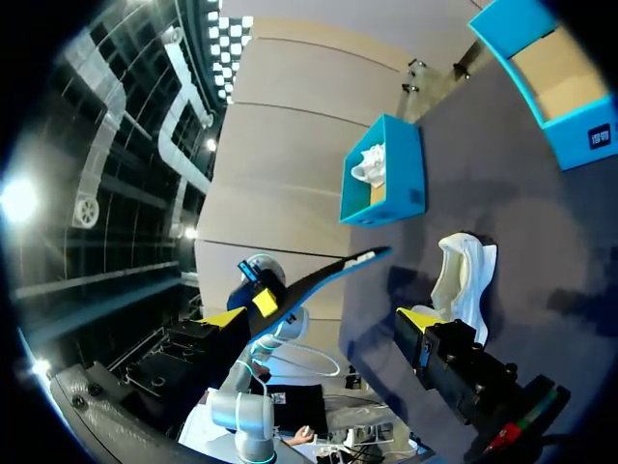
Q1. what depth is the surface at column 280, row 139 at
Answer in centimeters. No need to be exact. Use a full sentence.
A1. The distance between the camera and the surface at column 280, row 139 comes out to 181 centimeters.

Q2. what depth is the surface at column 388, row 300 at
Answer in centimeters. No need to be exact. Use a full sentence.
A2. The distance between the camera and the surface at column 388, row 300 comes out to 65 centimeters.

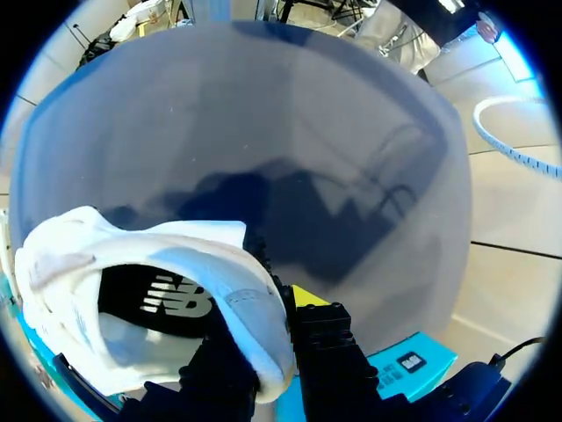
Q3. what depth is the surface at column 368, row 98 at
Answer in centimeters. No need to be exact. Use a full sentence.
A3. The distance between the camera and the surface at column 368, row 98 comes out to 24 centimeters.

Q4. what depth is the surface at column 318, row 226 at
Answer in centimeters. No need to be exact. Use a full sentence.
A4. The distance between the camera and the surface at column 318, row 226 comes out to 23 centimeters.

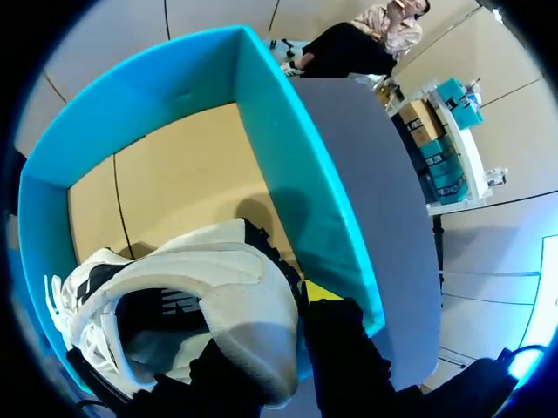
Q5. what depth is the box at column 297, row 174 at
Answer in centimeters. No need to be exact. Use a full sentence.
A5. The distance between the camera and the box at column 297, row 174 comes out to 14 centimeters.

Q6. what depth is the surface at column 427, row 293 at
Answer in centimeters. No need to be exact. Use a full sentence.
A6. The distance between the camera and the surface at column 427, row 293 comes out to 31 centimeters.

